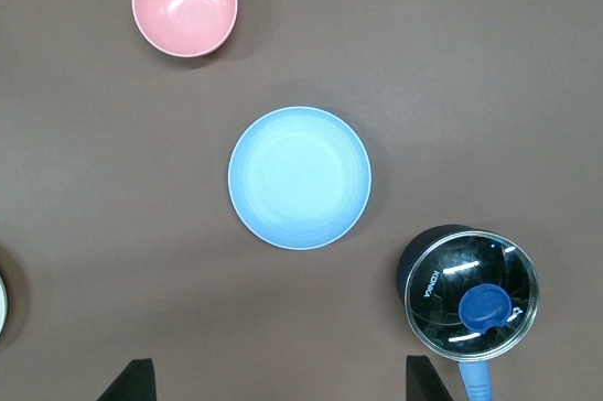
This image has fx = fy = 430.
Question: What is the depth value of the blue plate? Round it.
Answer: Around 24 in.

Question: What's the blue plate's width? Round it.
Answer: Around 8 in.

